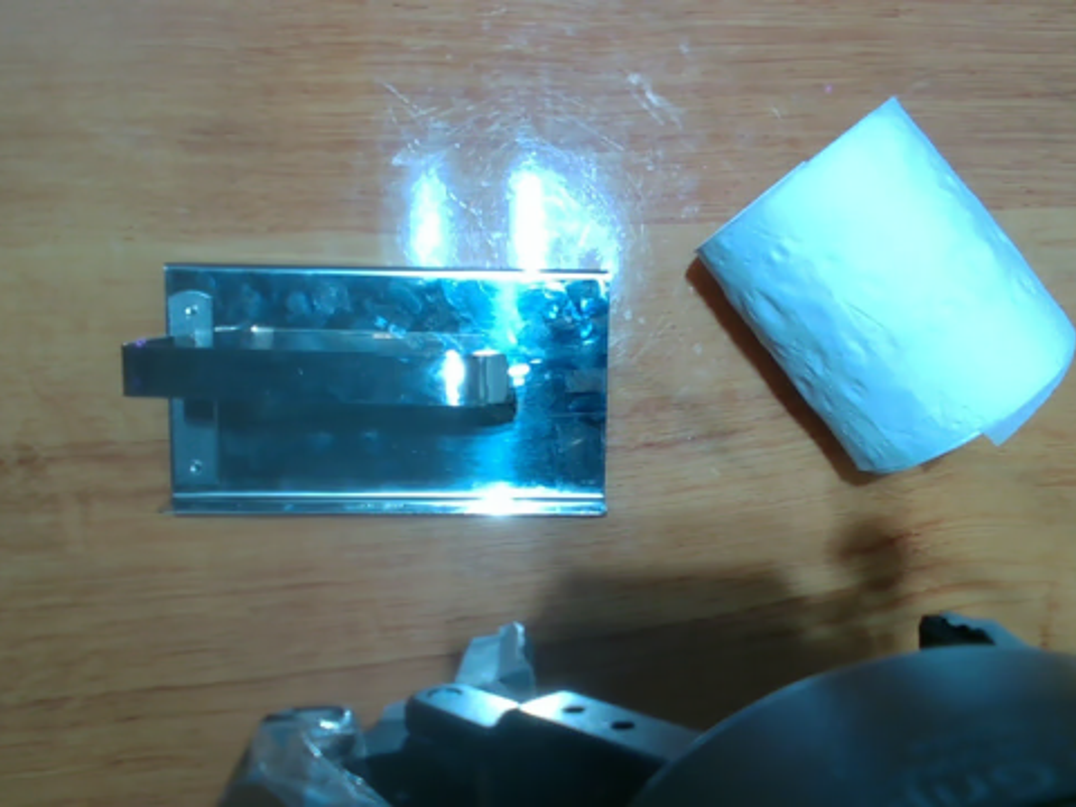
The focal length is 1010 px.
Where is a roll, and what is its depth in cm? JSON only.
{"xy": [895, 285], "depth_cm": 33.9}
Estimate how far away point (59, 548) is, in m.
0.428
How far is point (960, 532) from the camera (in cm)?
42.7
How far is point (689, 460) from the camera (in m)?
0.427
